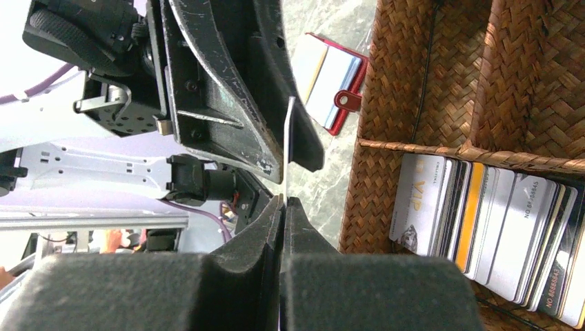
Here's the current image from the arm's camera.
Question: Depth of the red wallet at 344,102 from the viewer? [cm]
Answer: approximately 34.1 cm

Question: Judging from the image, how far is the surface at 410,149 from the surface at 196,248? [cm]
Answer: approximately 73.9 cm

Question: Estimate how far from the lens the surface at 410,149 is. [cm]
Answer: approximately 21.2 cm

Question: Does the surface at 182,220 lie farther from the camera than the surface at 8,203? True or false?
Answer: true

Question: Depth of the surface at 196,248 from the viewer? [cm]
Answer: approximately 81.4 cm

